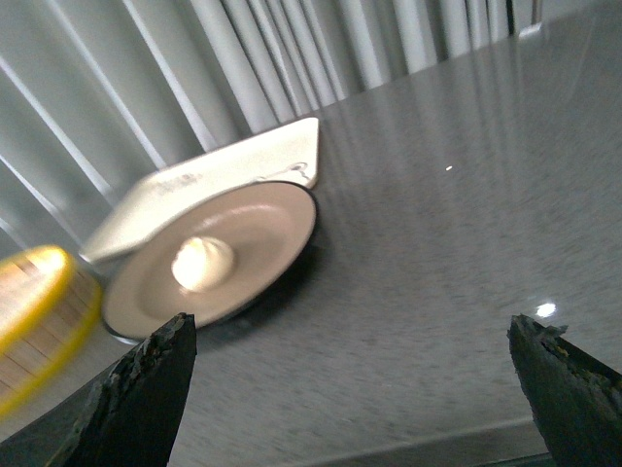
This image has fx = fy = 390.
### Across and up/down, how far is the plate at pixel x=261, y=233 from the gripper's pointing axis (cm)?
left: 6.1 centimeters / down: 12.9 centimeters

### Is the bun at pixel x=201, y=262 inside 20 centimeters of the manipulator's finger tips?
no

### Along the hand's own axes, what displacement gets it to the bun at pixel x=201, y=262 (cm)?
left: 10.7 centimeters / down: 12.2 centimeters / forward: 21.3 centimeters

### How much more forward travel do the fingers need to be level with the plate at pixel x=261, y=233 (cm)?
about 27.7 centimeters

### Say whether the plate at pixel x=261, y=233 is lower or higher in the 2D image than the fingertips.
higher

